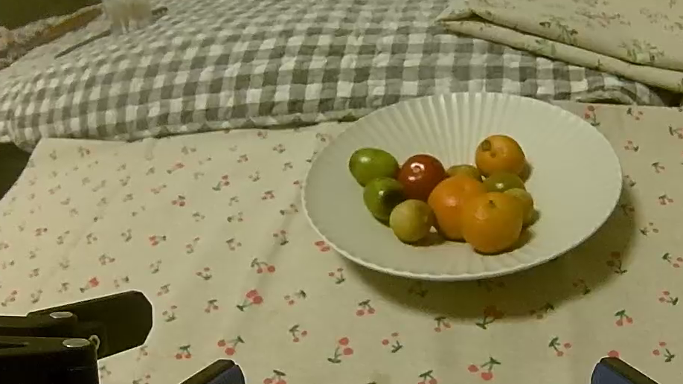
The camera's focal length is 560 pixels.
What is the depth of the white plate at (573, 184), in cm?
37.5
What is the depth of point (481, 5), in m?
0.523
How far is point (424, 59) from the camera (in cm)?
50.6
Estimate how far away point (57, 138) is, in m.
0.559
